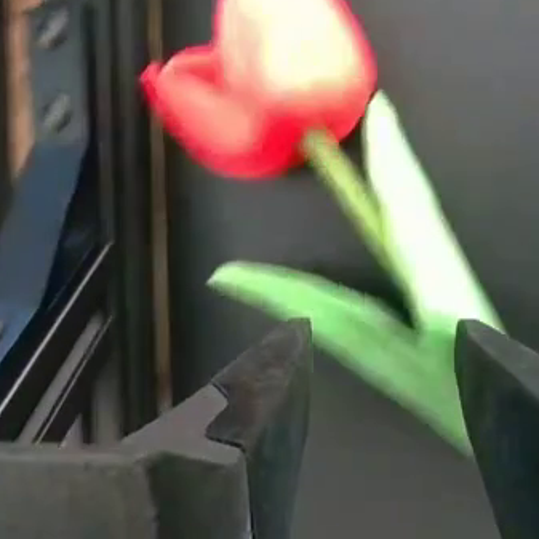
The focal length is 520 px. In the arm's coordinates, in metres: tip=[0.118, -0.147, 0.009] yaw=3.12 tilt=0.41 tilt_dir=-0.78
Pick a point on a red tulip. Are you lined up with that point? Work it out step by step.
Red tulip: at (269, 107)
Going straight down, the gripper lands at: (401, 334)
Offset right in the image ≈ -0.026 m
Offset up in the image ≈ 0.050 m
Image right, in the arm's axes = (cos(yaw), sin(yaw)) = (cos(3.12), sin(3.12)) = (-1.000, 0.022)
Image up, in the arm's axes = (-sin(yaw), cos(yaw)) = (-0.022, -1.000)
Move = offset right · image right + offset up · image up = -0.026 · (-1.000, 0.022) + 0.050 · (-0.022, -1.000) = (0.025, -0.051) m
Target = tip + move = (0.118, -0.147) + (0.025, -0.051) = (0.143, -0.198) m
Distance to move = √(0.025² + (-0.051)²) = 0.057 m
Lined up (within 0.02 m)? 0.057 ≥ 0.02, so no
